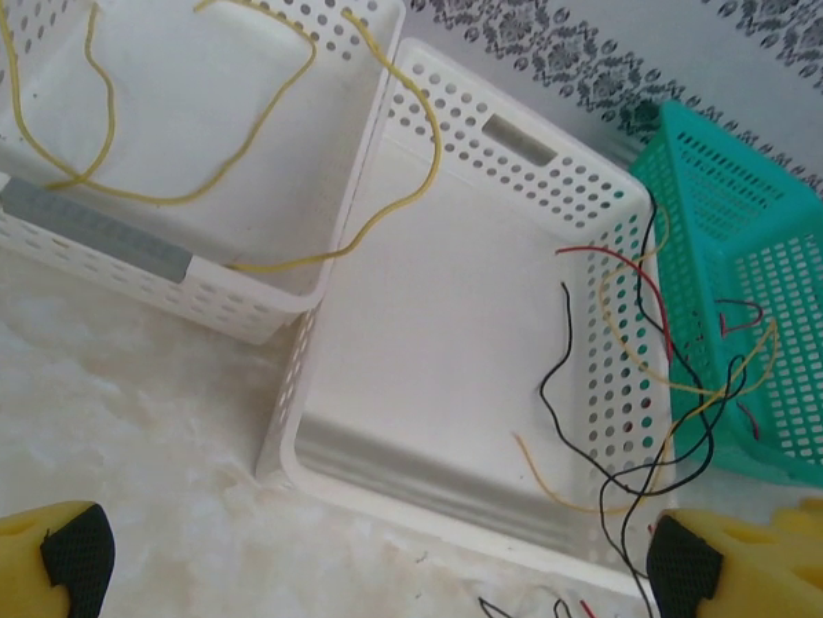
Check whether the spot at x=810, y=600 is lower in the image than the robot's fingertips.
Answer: Yes.
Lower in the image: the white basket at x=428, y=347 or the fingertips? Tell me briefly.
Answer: The fingertips are lower in the image.
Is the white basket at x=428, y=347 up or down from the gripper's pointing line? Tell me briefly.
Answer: The gripper should go down.
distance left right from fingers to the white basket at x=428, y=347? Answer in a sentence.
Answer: Centering the tool tip on the white basket at x=428, y=347 calls for a sideways translation of 3.6 cm right.
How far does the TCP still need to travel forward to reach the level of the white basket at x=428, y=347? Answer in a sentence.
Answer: Counting only the direction the gripper points, the white basket at x=428, y=347 is ahead of the jaw tips by 28.3 cm.
